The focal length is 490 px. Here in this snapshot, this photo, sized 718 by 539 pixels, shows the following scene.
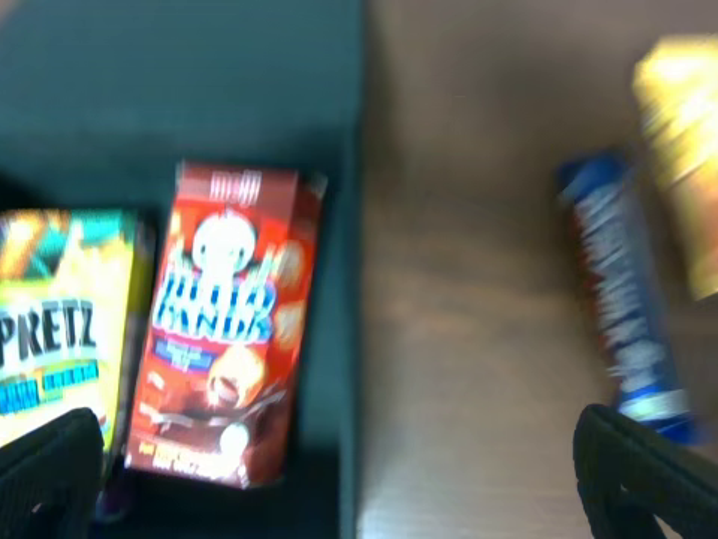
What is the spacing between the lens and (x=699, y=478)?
0.070 metres

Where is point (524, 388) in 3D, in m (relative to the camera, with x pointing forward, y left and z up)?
(0.258, -0.086, -0.062)

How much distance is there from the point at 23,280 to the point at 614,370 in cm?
29.8

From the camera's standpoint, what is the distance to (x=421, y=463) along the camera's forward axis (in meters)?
0.252

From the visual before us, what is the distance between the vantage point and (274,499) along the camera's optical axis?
244mm

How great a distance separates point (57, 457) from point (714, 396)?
0.295 metres

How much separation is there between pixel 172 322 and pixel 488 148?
0.195 meters

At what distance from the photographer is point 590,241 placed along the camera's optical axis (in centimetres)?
24.9

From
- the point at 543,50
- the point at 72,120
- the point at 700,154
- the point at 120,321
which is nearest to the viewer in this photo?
the point at 72,120

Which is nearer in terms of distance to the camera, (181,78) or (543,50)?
(181,78)

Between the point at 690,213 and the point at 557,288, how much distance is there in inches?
2.99

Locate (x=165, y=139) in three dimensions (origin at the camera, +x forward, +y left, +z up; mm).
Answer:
(209, 86, 57)

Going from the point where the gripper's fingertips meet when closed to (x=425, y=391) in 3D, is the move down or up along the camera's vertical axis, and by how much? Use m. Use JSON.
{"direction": "down", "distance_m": 0.030}

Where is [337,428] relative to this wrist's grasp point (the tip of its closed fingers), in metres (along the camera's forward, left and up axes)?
(0.160, 0.006, -0.049)

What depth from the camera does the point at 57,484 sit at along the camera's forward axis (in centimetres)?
8.0

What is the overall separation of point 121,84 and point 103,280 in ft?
0.312

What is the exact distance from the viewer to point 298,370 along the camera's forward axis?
258 mm

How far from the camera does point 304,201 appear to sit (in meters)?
0.236

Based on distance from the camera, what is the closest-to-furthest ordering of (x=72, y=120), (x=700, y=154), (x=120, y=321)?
(x=72, y=120)
(x=120, y=321)
(x=700, y=154)

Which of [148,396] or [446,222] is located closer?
[148,396]

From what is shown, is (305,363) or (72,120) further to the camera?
(305,363)

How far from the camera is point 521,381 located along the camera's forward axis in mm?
259

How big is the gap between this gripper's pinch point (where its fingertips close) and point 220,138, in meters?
0.155

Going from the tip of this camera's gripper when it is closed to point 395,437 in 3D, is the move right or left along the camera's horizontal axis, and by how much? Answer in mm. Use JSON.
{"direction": "right", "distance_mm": 25}

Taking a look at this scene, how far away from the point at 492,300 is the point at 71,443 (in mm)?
221

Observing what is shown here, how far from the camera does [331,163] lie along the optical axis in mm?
228

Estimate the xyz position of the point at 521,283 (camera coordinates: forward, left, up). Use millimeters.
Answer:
(268, -87, -8)
